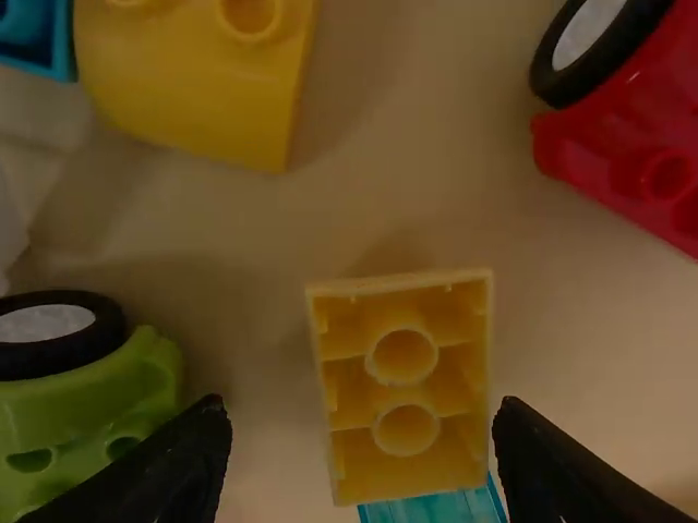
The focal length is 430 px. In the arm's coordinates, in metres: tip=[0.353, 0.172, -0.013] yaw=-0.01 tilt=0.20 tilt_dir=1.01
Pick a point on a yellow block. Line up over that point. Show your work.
Yellow block: pixel (200, 76)
Going straight down, the gripper lands at: (360, 420)
Offset right in the picture ≈ -0.025 m
Offset up in the picture ≈ 0.070 m
Picture right, in the arm's axes = (cos(yaw), sin(yaw)) = (cos(-0.01), sin(-0.01)) = (1.000, -0.010)
Picture up, in the arm's axes = (-sin(yaw), cos(yaw)) = (0.010, 1.000)
Move = offset right × picture right + offset up × picture up = -0.025 × (1.000, -0.010) + 0.070 × (0.010, 1.000) = (-0.024, 0.070) m
Target = tip + move = (0.353, 0.172) + (-0.024, 0.070) = (0.329, 0.242) m
Distance to move = √((-0.024)² + 0.070²) = 0.074 m
Lined up before the move (within 0.02 m)? 0.074 ≥ 0.02, so no
